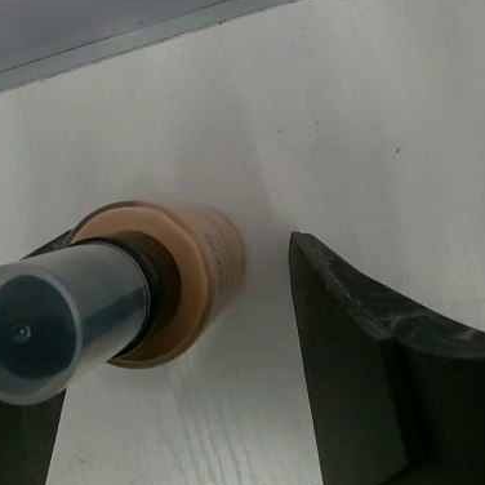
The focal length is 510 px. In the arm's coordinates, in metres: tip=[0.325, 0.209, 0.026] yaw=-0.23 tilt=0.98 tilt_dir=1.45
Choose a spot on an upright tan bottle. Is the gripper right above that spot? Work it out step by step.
Upright tan bottle: pixel (196, 261)
Going straight down, the gripper lands at: (187, 243)
Gap right in the picture ≈ 0.010 m
Gap up in the picture ≈ -0.003 m
Picture right, in the arm's axes = (cos(yaw), sin(yaw)) = (cos(-0.23), sin(-0.23)) = (0.974, -0.228)
Picture up, in the arm's axes = (-sin(yaw), cos(yaw)) = (0.228, 0.974)
Move = gap right × picture right + gap up × picture up = 0.010 × (0.974, -0.228) + (-0.003) × (0.228, 0.974) = (0.009, -0.005) m
Target = tip + move = (0.325, 0.209) + (0.009, -0.005) = (0.334, 0.204) m
Distance to move = √(0.009² + (-0.005)²) = 0.010 m
Lined up (within 0.02 m)? 0.010 < 0.02, so yes
